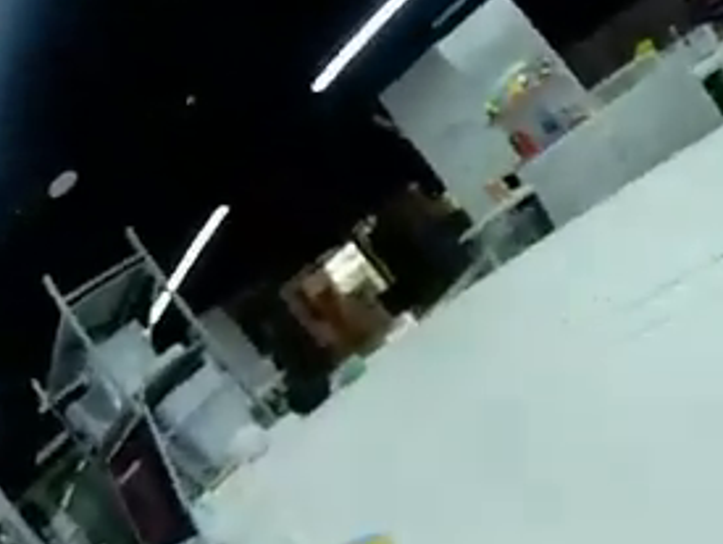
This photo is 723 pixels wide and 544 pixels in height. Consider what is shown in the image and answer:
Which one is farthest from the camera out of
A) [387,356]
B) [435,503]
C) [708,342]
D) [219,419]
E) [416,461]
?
[219,419]

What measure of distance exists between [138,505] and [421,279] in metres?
5.104

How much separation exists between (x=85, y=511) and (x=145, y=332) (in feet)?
13.015

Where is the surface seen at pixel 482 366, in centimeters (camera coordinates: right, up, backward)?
(14.3, -11.3, -64.6)

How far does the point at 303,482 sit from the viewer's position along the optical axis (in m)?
0.799

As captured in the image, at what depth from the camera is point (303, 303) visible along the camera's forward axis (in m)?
6.043

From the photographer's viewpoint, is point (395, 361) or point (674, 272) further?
point (395, 361)

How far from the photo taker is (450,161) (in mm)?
5754

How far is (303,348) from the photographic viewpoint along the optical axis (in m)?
6.042

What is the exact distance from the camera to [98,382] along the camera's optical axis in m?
2.925

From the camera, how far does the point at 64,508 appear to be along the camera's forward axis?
216.05 inches

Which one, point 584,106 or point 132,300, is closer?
point 132,300

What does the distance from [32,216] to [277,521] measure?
3.297 m

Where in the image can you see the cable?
[721, 250]

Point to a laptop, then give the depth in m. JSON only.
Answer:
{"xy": [156, 487], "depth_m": 0.868}

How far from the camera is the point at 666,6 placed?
425.1 centimetres

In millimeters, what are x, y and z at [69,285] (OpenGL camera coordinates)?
(-2578, -57, -4389)

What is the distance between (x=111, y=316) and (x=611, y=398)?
3.241 metres

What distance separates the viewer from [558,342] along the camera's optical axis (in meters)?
0.517
